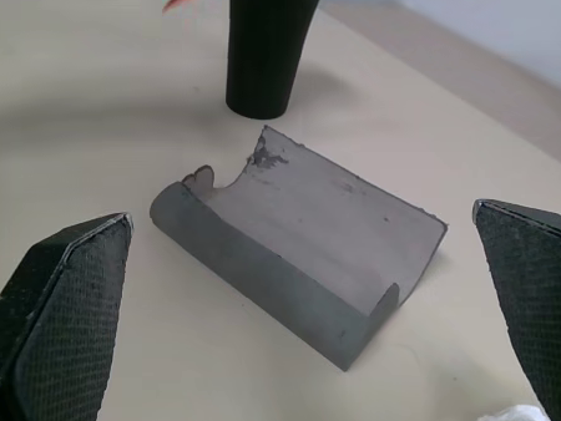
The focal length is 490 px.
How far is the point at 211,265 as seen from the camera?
29.4 cm

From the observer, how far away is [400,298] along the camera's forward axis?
0.986 feet

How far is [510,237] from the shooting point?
0.09 metres

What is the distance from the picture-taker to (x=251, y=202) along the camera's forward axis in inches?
13.73

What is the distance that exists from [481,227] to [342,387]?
17.1cm

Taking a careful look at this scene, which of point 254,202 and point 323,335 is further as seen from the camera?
point 254,202

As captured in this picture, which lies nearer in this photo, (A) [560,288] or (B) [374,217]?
(A) [560,288]

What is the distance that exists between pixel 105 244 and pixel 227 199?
0.859 feet

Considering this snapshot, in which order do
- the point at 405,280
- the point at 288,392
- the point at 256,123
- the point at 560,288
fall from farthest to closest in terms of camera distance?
the point at 256,123
the point at 405,280
the point at 288,392
the point at 560,288

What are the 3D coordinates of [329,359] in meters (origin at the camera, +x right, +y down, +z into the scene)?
(0.026, 0.077, 0.259)

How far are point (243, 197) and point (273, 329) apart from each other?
4.50 inches

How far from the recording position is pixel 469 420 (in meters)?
0.24

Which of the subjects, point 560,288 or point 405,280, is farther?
point 405,280

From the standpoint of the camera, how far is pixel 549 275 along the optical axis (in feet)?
0.26

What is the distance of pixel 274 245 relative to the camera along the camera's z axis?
31.9cm

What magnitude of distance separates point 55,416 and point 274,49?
0.39 metres

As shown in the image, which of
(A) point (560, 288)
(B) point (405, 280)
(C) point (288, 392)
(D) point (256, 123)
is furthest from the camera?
(D) point (256, 123)

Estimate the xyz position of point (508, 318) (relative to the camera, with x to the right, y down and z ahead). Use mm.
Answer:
(41, 20, 91)

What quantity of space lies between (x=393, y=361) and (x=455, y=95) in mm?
427

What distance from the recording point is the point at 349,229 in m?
0.34

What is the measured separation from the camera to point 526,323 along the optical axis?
85mm

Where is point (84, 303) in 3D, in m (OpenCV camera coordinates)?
(-0.030, 0.014, 0.073)

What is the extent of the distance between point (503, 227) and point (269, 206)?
0.26 metres
